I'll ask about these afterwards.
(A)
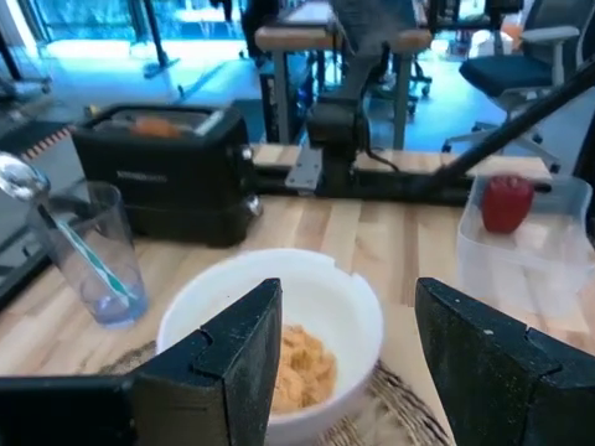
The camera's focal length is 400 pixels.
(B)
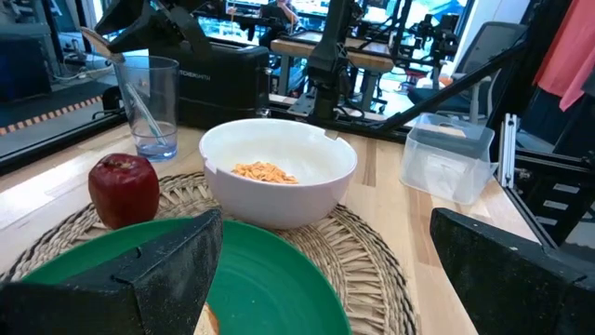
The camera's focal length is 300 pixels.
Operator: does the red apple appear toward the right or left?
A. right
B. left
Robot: B. left
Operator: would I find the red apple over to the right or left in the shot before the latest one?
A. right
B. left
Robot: A. right
